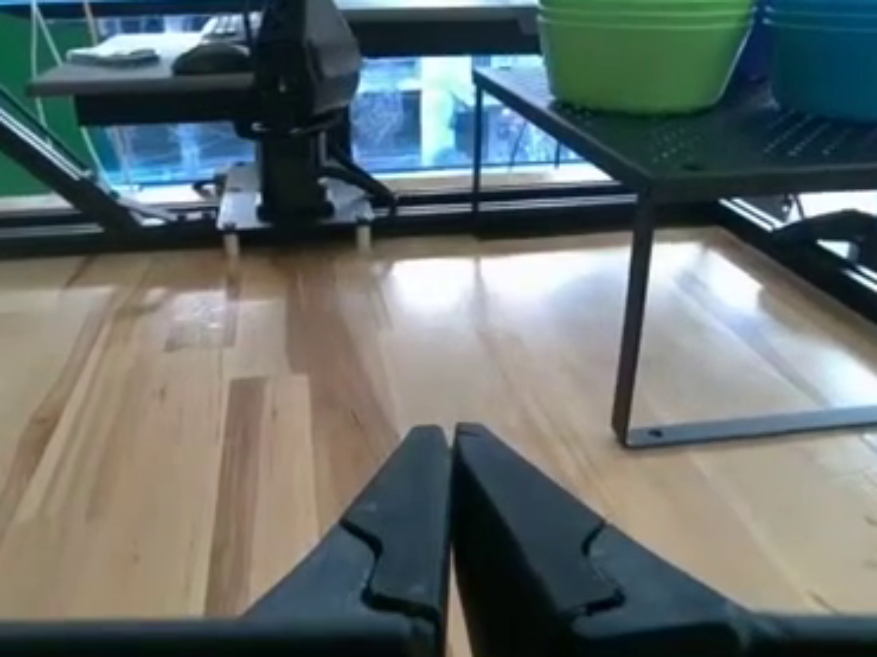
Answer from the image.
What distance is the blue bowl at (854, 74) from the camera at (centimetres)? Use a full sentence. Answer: Along the camera's viewing axis, the blue bowl at (854, 74) is 38.1 cm out.
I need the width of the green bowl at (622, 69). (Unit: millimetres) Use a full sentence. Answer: The estimated width of the green bowl at (622, 69) is 45 mm.
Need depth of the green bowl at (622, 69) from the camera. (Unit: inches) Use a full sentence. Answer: Along the camera's viewing axis, the green bowl at (622, 69) is 16.5 in out.
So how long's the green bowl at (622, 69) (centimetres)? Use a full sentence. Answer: A ruler laid along the green bowl at (622, 69) would read about 10.1 cm.
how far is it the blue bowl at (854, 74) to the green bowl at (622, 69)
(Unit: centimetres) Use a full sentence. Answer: The green bowl at (622, 69) lies at a distance from the blue bowl at (854, 74) of about 11.2 cm.
